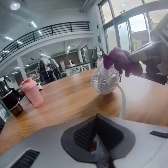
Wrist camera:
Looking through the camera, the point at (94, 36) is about 350.8cm away.
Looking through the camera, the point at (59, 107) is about 27.3cm away.
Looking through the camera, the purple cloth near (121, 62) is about 16.0cm away.
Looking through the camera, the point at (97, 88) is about 23.2cm away.
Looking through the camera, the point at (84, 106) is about 24.0cm away.
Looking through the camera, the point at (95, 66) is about 406.0cm away.
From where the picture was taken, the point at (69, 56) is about 497.7cm away.
